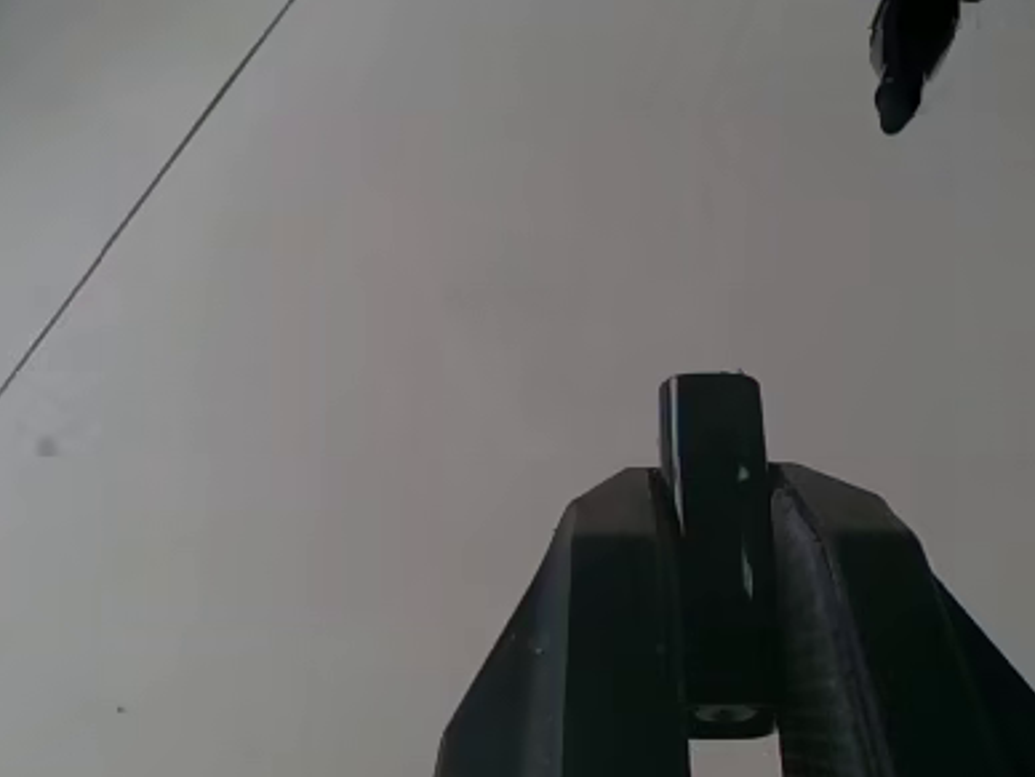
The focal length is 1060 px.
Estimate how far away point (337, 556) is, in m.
0.192
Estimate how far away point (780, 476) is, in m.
0.092
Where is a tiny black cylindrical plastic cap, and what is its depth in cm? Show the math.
Pixel: (710, 476)
Endpoints: (705, 375), (741, 736)
Size in pixels = √((741 - 705)² + (736 - 375)²) = 363 px
Actual size ≈ 3.4 cm
Depth = focal length × actual size / size in pixels = 1060 × 3.4 / 363 = 9.9 cm
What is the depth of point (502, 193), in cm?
25.4
